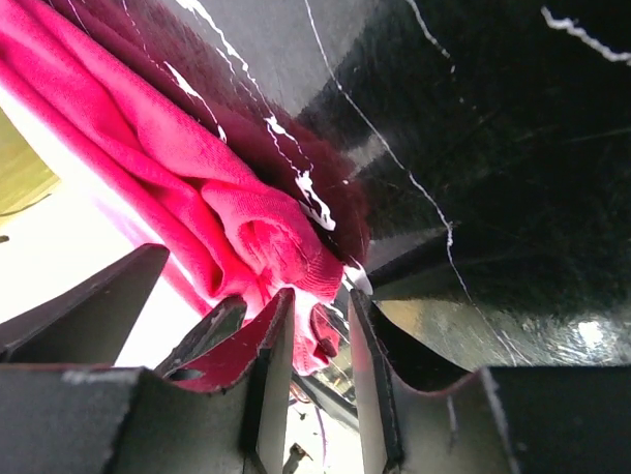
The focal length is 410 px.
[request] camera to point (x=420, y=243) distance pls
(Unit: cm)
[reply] 9.5 centimeters.
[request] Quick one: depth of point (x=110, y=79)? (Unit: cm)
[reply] 15.4 centimeters.
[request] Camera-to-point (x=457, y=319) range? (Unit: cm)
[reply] 10.7 centimeters.
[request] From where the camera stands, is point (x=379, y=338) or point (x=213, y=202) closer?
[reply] Point (x=379, y=338).
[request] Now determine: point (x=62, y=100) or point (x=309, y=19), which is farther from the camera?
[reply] Point (x=62, y=100).
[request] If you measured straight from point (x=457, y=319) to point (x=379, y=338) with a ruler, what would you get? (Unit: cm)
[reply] 2.6 centimeters.
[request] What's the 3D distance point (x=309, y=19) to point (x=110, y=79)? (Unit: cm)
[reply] 11.5 centimeters.
